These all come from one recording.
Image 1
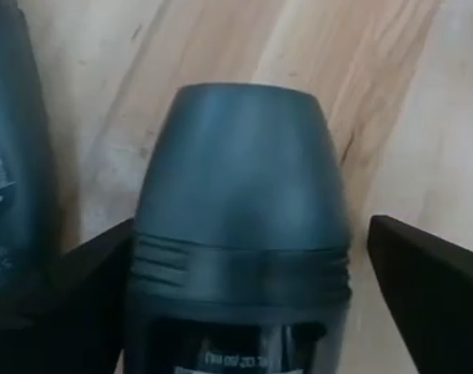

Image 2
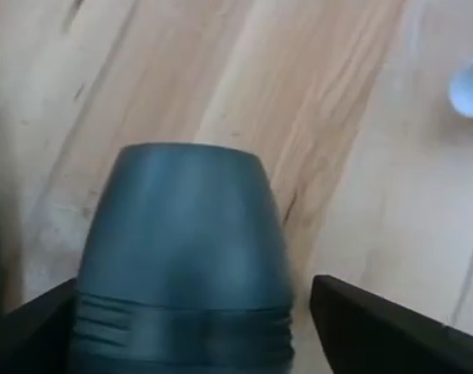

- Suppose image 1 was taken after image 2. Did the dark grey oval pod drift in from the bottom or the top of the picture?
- the bottom
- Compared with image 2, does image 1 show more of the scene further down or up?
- down
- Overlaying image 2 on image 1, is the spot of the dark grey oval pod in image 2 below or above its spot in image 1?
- below
